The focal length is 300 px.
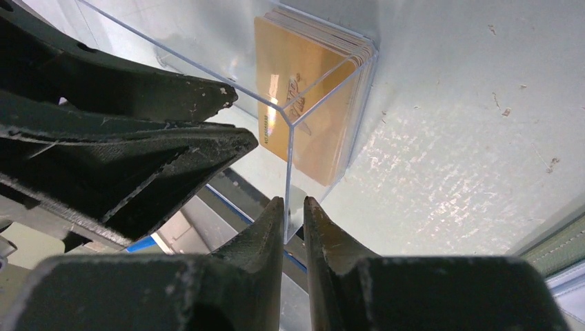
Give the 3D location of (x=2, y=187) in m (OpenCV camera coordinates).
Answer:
(-0.098, 0.007, 0.099)

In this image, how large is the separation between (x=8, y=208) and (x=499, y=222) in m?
0.202

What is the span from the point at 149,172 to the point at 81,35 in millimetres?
333

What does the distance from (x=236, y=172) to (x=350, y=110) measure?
7.25 inches

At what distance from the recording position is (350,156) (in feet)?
0.585

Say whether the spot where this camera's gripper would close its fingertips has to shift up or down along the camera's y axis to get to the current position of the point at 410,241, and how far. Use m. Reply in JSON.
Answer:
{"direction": "down", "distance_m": 0.032}

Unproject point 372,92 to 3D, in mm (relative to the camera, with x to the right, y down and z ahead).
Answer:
(37, -36, 141)

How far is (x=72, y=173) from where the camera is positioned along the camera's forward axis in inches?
4.60

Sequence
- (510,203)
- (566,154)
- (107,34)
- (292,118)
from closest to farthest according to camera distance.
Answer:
(566,154)
(510,203)
(292,118)
(107,34)

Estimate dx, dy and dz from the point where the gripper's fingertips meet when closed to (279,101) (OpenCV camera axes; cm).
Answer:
(-0.8, -5.3, 1.2)

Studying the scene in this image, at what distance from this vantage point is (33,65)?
5.53 inches

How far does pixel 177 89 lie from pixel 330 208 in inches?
5.38

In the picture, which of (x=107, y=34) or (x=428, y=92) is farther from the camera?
(x=107, y=34)

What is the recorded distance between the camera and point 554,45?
0.293 ft

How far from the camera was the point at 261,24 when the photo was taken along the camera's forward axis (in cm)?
14.0

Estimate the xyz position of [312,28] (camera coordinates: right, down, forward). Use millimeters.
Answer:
(8, -62, 132)

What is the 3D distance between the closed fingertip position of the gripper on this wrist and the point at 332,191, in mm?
70

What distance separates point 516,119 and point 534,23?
1.32 inches

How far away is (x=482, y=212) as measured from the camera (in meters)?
0.142

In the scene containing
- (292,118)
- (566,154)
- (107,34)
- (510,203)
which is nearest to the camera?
(566,154)

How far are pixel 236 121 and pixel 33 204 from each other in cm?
15.0

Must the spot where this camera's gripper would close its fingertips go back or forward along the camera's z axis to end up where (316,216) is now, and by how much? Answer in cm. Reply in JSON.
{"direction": "back", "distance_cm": 3.9}

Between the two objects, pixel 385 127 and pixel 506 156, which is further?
pixel 385 127

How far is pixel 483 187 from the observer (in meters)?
0.134

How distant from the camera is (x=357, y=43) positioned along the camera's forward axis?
0.410 ft

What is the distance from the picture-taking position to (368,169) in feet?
0.580

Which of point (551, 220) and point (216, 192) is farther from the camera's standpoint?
point (216, 192)
